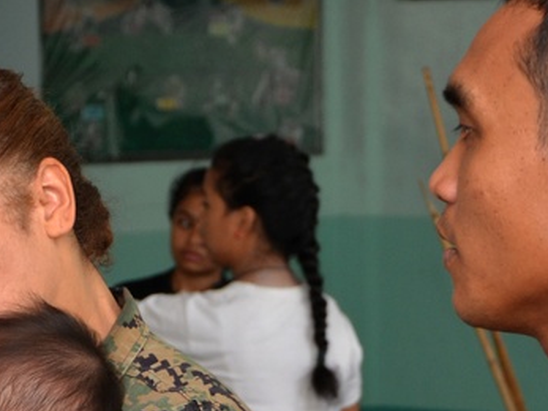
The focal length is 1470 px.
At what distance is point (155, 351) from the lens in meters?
1.74

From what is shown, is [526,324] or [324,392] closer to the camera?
[526,324]

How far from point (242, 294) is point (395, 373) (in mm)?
4162

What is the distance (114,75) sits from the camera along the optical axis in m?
6.84

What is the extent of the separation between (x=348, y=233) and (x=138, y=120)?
4.38 ft

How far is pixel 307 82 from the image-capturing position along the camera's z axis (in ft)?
24.1

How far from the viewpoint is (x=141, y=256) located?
23.2 feet

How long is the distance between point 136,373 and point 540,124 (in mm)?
585

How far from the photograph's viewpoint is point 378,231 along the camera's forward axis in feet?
24.9

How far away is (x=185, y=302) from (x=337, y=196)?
4142 millimetres

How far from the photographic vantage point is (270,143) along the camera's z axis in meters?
3.80

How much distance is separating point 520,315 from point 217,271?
2.91 m

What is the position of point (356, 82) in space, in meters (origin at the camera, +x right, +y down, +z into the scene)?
(0.42, -0.62, 7.51)

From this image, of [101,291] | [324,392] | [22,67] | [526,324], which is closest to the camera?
[526,324]

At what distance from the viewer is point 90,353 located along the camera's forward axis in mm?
1688

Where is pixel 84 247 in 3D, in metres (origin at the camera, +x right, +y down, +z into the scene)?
(-0.23, 0.05, 1.81)

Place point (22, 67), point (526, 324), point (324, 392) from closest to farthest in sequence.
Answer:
point (526, 324)
point (324, 392)
point (22, 67)

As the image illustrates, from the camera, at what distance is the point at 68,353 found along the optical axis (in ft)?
5.54

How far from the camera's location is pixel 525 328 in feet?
4.83

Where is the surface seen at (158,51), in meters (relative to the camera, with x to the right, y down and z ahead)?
(-0.55, -0.73, 6.94)

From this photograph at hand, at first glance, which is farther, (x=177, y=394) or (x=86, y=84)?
(x=86, y=84)

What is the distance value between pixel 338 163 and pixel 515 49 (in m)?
6.12

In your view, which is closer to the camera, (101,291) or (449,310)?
(101,291)
